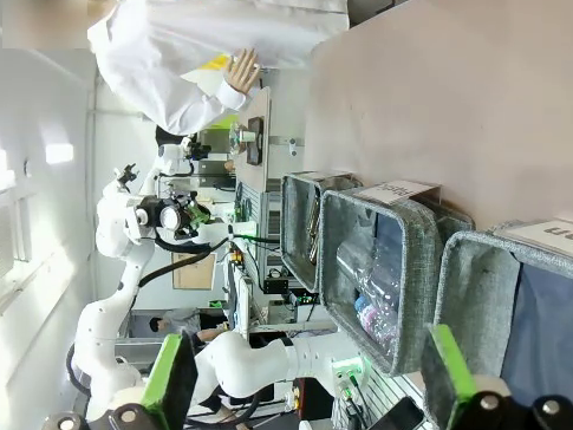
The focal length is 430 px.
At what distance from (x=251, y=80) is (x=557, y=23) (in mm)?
882

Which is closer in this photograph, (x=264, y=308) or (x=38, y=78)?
(x=264, y=308)

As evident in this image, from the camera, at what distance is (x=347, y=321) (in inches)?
27.35

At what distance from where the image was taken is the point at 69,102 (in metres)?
4.17

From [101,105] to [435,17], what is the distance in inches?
209.51

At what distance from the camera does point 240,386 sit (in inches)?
38.37

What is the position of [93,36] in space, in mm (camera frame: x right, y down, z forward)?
(-541, -503, 1048)

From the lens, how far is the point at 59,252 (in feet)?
12.66

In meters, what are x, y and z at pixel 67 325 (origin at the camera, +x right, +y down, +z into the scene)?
(-2.236, 1.111, 3.883)

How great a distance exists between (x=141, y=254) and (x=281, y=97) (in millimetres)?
1552

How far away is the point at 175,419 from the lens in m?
0.11

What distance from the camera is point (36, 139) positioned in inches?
129.92

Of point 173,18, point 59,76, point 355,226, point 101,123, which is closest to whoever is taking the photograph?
point 355,226

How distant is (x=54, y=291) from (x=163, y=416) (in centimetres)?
418.1

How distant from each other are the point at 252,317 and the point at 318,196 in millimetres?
1708

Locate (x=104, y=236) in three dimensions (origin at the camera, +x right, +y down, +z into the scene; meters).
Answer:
(-0.490, 0.057, 1.083)

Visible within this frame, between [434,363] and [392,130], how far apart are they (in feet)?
2.01

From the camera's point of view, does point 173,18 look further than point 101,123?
No

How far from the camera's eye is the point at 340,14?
1089 mm

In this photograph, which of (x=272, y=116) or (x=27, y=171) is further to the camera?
(x=27, y=171)

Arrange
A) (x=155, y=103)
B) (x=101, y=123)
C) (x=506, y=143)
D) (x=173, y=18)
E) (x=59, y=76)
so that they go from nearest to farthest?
(x=506, y=143) < (x=173, y=18) < (x=155, y=103) < (x=59, y=76) < (x=101, y=123)

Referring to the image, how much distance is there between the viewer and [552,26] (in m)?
0.35

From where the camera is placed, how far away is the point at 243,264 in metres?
2.67
